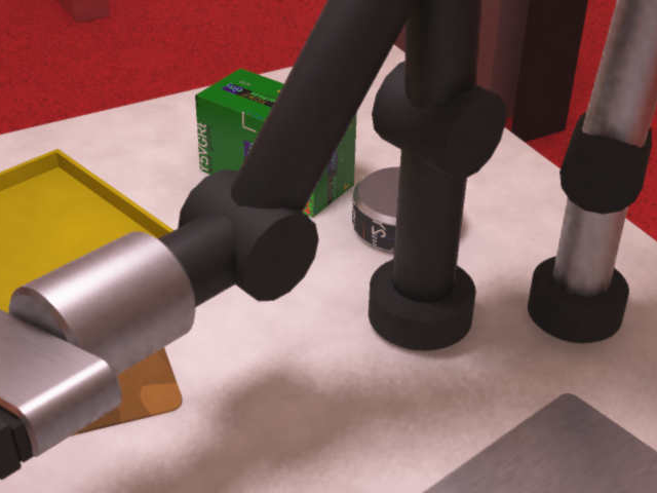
**Question:** Along the viewing direction, how far away is pixel (8,484), in meters? Just the number.
**Answer:** 0.648

**Question:** Is pixel (556,404) or is pixel (69,83) the farther one from the camera?
**Answer:** pixel (69,83)

**Question:** Roughly how far is pixel (8,484) from pixel (636,167) in the actual scene, in meters? Just the number.
**Answer:** 0.443

**Question:** Quick check: how far is pixel (220,48) from pixel (442,35), in meters? Just the number.
**Answer:** 2.329

**Question:** Compute the depth of pixel (620,291) in camera coordinates. Give it in meters. Just the number.
**Answer:** 0.757

**Question:** Pixel (442,35) is less than 0.39 metres from camera, true?
**Answer:** No.

